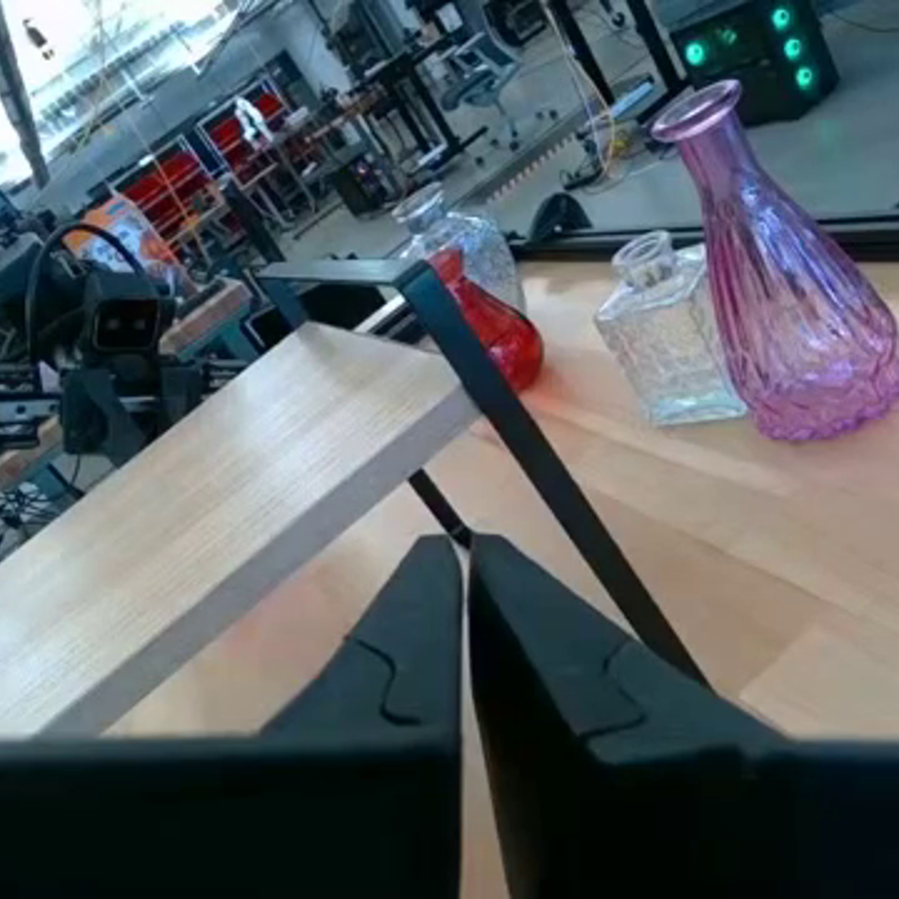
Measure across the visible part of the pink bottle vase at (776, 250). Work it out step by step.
Actual size ≈ 15.0 cm
Opposite edges: (716, 86), (843, 431)
Apparent size = √((843 - 716)² + (431 - 86)²) = 368 px
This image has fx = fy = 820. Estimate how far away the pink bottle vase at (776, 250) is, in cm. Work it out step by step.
Distance from the camera = focal length × actual size / apparent size = 820 × 15.0 / 368 = 33.4 cm
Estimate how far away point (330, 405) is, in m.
0.27
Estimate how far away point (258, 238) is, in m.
3.55
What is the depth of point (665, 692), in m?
0.07
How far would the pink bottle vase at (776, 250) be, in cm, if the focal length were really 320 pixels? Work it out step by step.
Distance from the camera = focal length × actual size / apparent size = 320 × 15.0 / 368 = 13.0 cm
